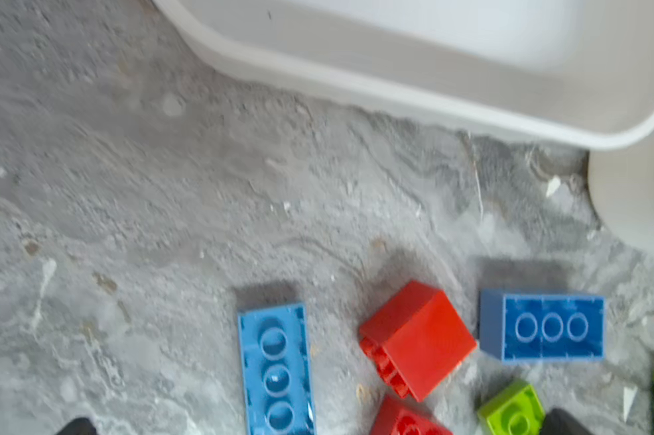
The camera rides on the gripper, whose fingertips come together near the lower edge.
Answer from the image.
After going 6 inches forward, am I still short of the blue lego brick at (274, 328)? Nope.
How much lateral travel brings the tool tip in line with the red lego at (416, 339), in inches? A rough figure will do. 2 inches right.
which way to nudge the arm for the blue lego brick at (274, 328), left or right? Left.
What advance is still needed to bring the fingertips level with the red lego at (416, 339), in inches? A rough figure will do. 3 inches.
